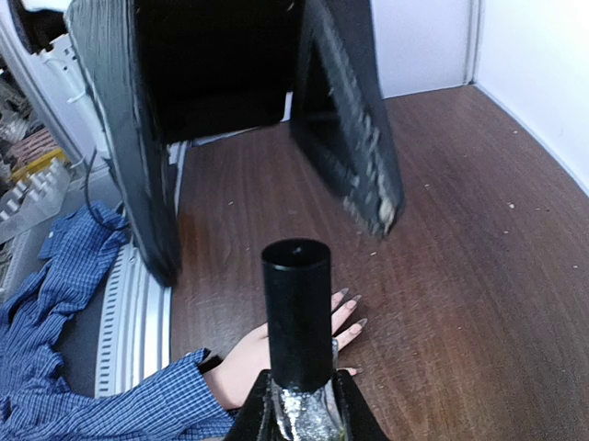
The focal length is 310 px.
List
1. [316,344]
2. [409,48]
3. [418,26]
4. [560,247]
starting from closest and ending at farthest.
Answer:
[316,344] < [560,247] < [418,26] < [409,48]

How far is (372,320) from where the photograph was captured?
1.131 feet

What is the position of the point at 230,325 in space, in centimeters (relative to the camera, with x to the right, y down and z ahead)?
(-8.6, 13.5, 37.0)

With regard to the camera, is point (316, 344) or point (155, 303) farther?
point (155, 303)

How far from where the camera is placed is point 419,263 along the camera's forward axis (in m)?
0.381

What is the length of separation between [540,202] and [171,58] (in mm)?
529

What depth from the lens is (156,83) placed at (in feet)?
0.315

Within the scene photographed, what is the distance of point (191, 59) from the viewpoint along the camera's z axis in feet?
0.309

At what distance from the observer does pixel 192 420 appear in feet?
0.852

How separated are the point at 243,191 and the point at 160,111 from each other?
41.8 cm

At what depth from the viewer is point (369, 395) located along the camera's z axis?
0.290 metres

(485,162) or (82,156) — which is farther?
(82,156)

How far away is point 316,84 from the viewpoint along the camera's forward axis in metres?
0.099

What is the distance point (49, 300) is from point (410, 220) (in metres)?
0.591

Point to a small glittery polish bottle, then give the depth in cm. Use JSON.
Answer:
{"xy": [306, 418], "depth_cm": 6.5}

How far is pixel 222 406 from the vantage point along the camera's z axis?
0.913 feet

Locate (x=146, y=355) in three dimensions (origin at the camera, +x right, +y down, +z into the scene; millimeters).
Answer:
(-202, 182, 354)

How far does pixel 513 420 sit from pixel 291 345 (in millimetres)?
345

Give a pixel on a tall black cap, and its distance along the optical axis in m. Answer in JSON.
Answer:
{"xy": [296, 312], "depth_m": 0.060}
